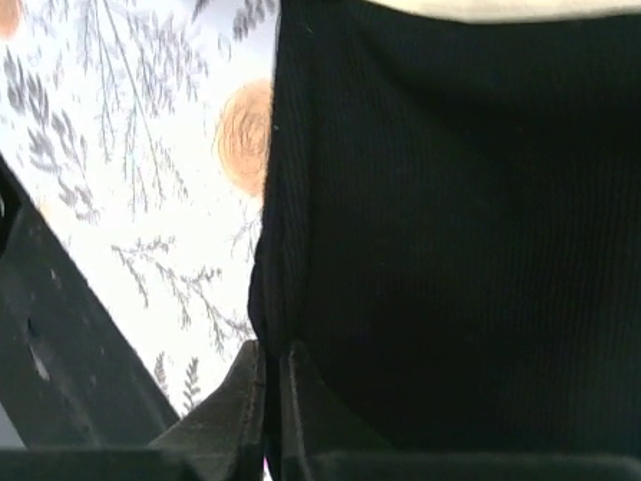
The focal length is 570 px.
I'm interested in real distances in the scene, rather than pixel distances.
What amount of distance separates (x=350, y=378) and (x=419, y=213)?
5.5cm

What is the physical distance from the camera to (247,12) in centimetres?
20.1

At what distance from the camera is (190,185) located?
0.727ft

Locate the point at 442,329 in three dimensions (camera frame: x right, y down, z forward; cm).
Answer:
(3.5, 2.6, 16.3)

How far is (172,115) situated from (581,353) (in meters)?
0.167

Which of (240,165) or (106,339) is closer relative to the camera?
(240,165)

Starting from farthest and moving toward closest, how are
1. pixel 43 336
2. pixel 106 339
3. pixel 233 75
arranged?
1. pixel 43 336
2. pixel 106 339
3. pixel 233 75

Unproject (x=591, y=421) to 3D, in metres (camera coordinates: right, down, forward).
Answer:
(0.068, 0.046, 0.143)

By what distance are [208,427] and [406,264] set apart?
0.304ft

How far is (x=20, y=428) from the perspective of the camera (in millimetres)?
306

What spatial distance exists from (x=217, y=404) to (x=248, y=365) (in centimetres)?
2.4

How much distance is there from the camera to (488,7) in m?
0.147

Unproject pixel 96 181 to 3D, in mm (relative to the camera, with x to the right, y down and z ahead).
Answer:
(-102, -27, 251)

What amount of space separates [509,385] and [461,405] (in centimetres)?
1.6

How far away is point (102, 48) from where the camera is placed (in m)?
0.243

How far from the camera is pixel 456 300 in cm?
16.0

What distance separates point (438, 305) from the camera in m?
0.162

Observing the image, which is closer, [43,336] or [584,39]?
[584,39]

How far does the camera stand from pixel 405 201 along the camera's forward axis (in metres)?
0.163

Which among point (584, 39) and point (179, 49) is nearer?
point (584, 39)

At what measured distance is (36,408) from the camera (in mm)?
295

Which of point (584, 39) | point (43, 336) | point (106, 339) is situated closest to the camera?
point (584, 39)

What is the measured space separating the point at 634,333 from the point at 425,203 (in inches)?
2.39
